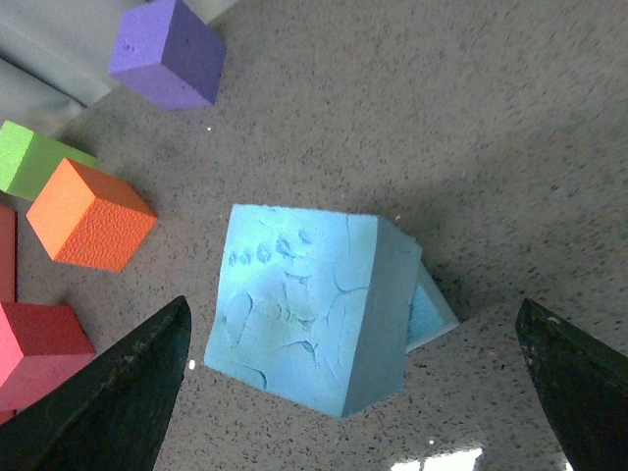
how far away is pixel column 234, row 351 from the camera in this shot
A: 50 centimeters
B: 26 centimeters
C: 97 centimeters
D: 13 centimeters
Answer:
D
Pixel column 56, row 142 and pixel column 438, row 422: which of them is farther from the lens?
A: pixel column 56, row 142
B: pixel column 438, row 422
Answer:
A
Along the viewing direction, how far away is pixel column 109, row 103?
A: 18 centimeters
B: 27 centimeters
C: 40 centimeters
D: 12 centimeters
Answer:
C
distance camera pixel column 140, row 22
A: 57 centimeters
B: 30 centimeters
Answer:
B
